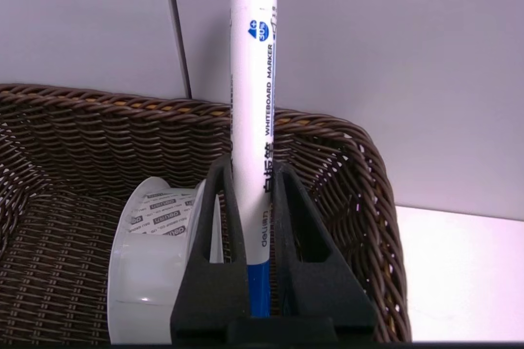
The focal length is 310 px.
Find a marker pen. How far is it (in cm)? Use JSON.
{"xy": [253, 96], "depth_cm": 10.8}
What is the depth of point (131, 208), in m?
0.158
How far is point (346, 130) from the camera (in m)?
0.187
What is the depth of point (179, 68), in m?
0.183
